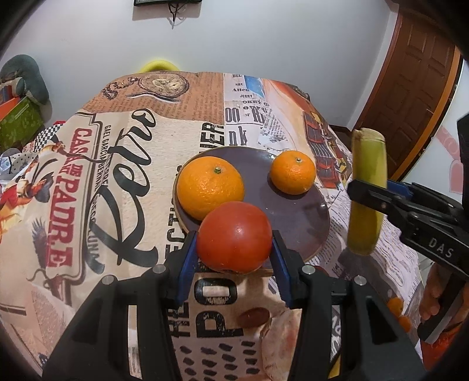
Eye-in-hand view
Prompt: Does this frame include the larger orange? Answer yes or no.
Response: Yes

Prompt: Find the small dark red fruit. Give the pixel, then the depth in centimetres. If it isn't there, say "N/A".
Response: (254,316), 12.6 centimetres

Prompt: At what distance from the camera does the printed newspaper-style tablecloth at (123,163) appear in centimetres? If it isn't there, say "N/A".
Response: 20.8 centimetres

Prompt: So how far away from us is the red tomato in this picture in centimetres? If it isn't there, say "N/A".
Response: 9.4 centimetres

